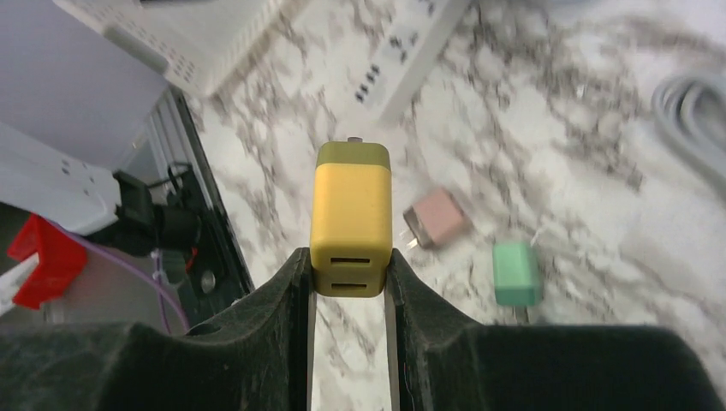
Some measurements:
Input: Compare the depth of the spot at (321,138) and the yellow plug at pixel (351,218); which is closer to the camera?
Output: the yellow plug at pixel (351,218)
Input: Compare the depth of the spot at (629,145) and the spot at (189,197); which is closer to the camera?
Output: the spot at (629,145)
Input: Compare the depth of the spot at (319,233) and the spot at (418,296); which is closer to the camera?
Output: the spot at (418,296)
